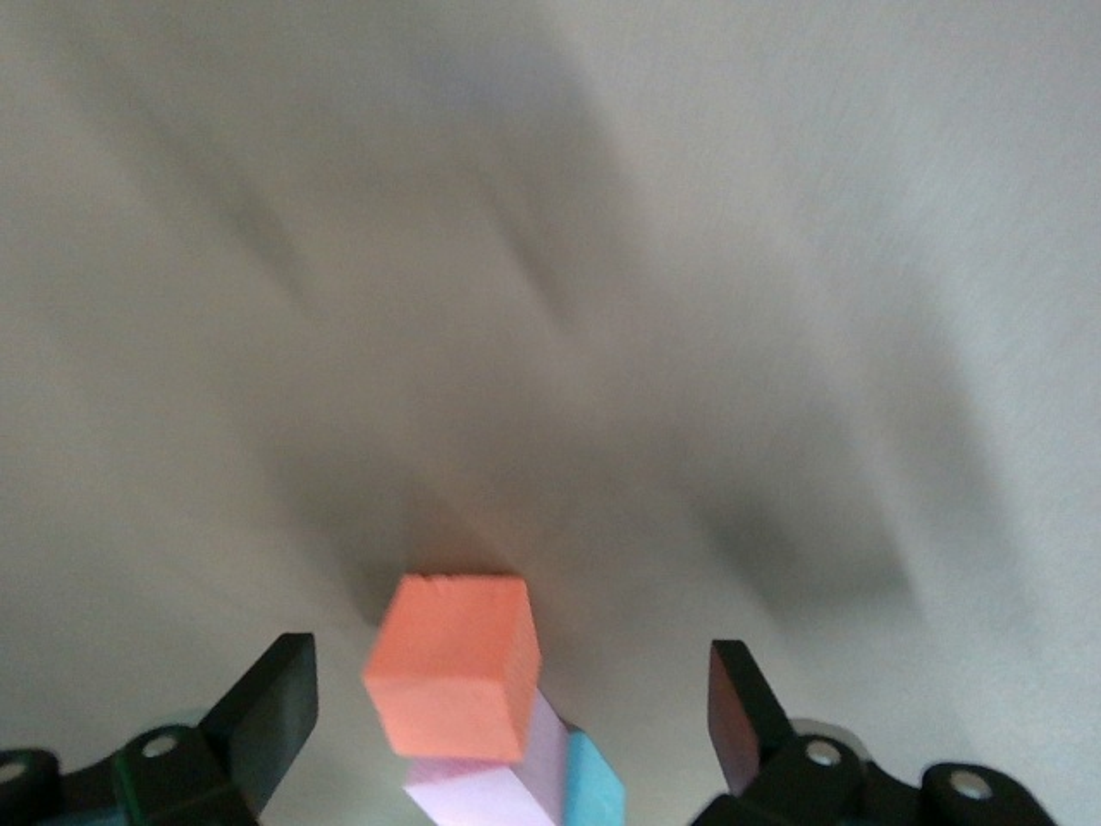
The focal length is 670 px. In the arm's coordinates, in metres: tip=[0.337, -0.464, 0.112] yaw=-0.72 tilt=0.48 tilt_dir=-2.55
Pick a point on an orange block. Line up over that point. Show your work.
Orange block: pixel (455, 668)
Where the gripper would land: (566, 419)
Offset right in the image ≈ -0.043 m
Offset up in the image ≈ -0.094 m
Image right, in the arm's axes = (cos(yaw), sin(yaw)) = (cos(-0.72), sin(-0.72)) = (0.752, -0.659)
Image up, in the arm's axes = (-sin(yaw), cos(yaw)) = (0.659, 0.752)
Move = offset right · image right + offset up · image up = -0.043 · (0.752, -0.659) + (-0.094) · (0.659, 0.752) = (-0.094, -0.042) m
Goal = tip + move = (0.337, -0.464) + (-0.094, -0.042) = (0.243, -0.506) m
Length of the move = √((-0.094)² + (-0.042)²) = 0.103 m
Lined up before the move (within 0.02 m)? 0.103 ≥ 0.02, so no
